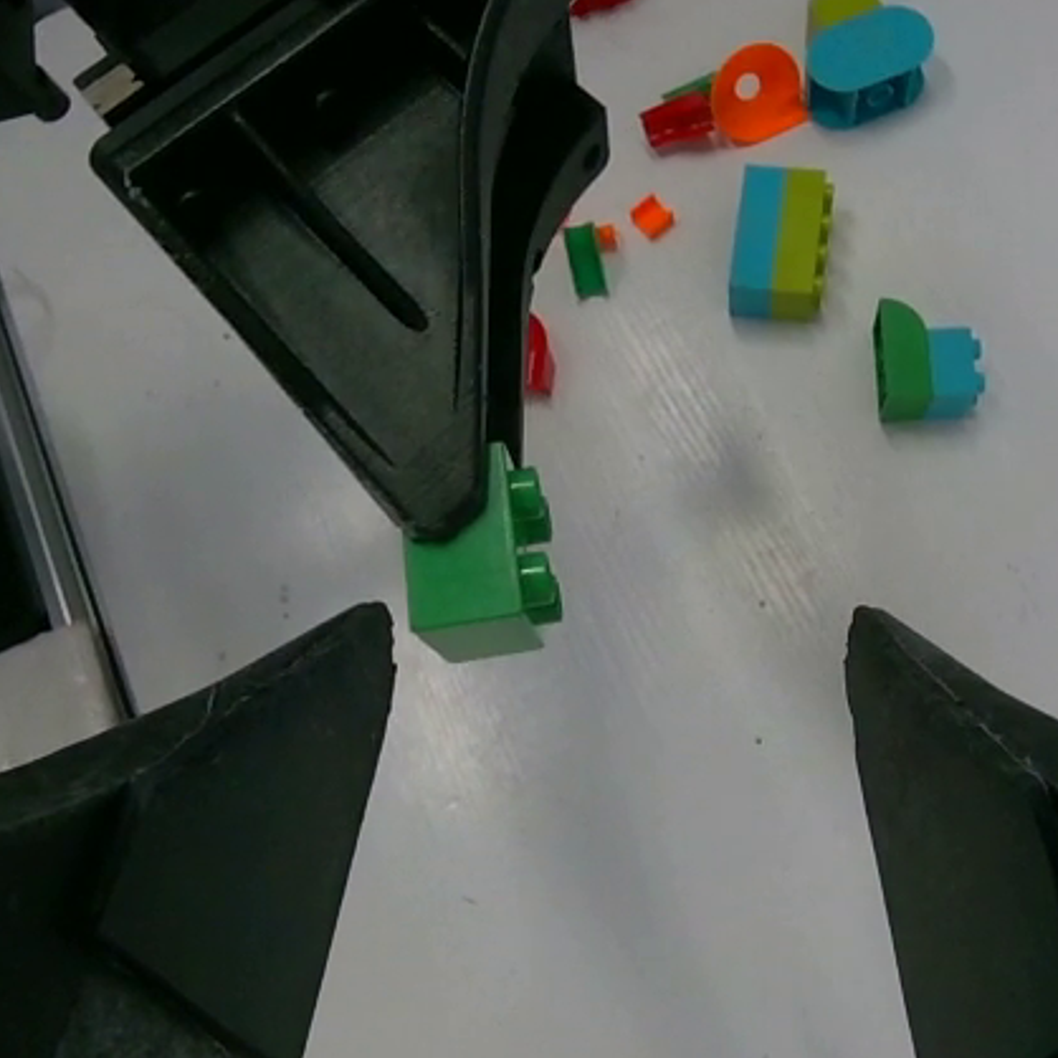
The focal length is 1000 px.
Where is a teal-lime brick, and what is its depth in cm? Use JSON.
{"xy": [785, 239], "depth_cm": 45.3}
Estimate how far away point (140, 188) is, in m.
0.166
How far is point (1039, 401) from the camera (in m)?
0.452
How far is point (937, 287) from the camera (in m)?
0.472
